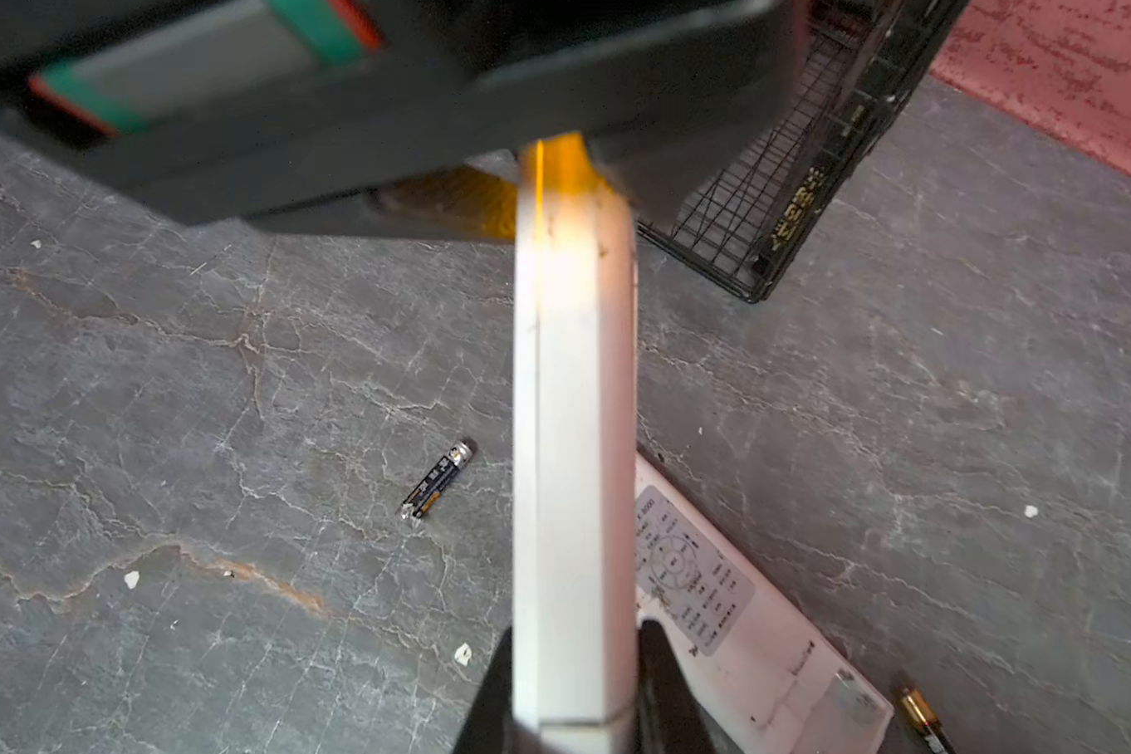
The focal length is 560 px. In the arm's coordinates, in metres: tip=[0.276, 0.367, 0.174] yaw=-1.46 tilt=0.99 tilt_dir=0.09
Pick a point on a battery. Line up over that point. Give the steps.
Battery: pixel (411, 511)
Going straight down, the gripper lands at: (564, 660)
Gap right in the picture: about -0.064 m
Gap up in the picture: about 0.060 m
Picture right, in the arm's axes = (cos(yaw), sin(yaw)) = (cos(-1.46), sin(-1.46)) = (0.111, -0.994)
Picture up, in the arm's axes = (-sin(yaw), cos(yaw)) = (0.994, 0.111)
Move = gap right * picture right + gap up * picture up = -0.064 * (0.111, -0.994) + 0.060 * (0.994, 0.111) = (0.053, 0.070) m
New position = tip + move = (0.276, 0.367) + (0.053, 0.070) = (0.329, 0.437) m
Distance to move = sqrt(0.053^2 + 0.070^2) = 0.088 m
Lined up already (within 0.02 m)? 0.088 >= 0.02, so no
